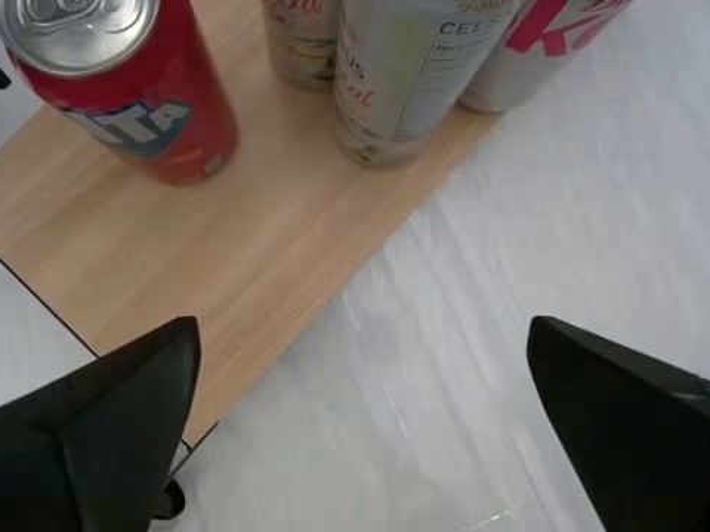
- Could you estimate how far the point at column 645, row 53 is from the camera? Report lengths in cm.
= 33.7
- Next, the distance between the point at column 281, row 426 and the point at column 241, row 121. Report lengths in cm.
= 18.5
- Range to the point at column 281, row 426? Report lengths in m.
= 0.298
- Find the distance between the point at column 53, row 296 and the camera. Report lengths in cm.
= 24.9
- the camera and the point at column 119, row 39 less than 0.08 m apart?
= no
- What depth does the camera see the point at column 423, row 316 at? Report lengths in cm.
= 31.0
